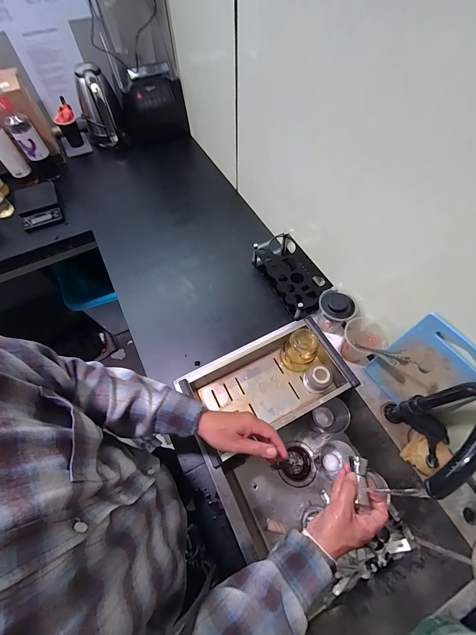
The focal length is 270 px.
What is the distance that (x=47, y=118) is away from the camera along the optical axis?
1035 mm

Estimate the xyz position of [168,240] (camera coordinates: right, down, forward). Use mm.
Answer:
(-226, -249, 870)

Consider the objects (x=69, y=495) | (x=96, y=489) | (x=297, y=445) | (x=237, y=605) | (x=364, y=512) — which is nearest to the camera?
(x=69, y=495)

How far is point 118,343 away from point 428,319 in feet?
5.529

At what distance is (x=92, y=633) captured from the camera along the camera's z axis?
0.679ft

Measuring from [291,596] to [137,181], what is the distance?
123.6 cm

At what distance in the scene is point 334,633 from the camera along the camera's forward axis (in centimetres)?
54.0

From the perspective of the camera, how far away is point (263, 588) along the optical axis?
0.372 metres

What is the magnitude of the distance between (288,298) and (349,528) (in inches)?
22.25

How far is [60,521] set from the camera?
22.6 cm

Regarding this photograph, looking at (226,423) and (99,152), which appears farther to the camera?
(99,152)

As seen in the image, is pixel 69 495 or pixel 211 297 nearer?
pixel 69 495

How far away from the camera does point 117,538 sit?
28.5cm

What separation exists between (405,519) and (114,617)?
0.719 meters

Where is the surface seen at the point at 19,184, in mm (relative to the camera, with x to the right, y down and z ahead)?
(-819, -497, 1007)

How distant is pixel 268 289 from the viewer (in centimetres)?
81.7

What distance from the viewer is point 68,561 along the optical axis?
217 millimetres

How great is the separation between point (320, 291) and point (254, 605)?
1.945 feet

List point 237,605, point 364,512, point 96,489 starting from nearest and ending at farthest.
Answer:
1. point 96,489
2. point 237,605
3. point 364,512

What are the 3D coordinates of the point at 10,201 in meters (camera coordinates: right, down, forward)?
(-0.789, -0.401, 0.932)

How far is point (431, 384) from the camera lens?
51.8 centimetres

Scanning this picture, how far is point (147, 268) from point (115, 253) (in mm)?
141
